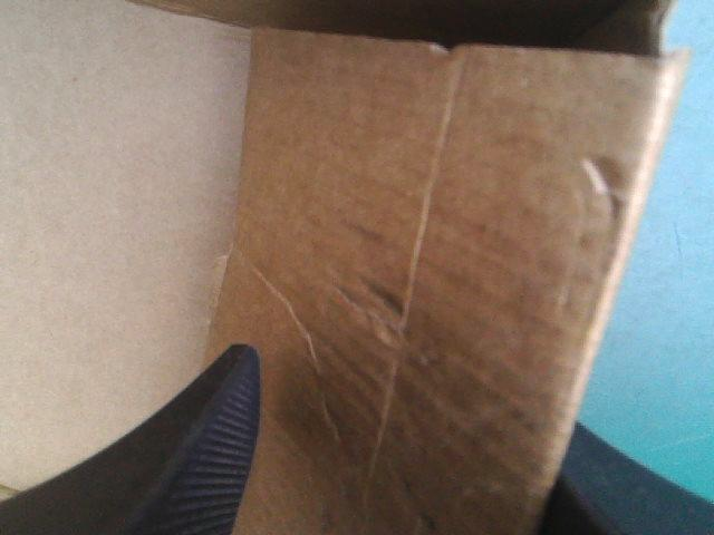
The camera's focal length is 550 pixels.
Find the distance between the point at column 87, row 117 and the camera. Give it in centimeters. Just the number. 16.7
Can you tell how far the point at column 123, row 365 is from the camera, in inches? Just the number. 7.3
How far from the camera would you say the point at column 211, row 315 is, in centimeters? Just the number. 17.6
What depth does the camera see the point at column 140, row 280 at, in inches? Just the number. 7.0
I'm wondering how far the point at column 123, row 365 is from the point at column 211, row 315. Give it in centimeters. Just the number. 3.8
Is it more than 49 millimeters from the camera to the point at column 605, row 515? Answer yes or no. Yes.
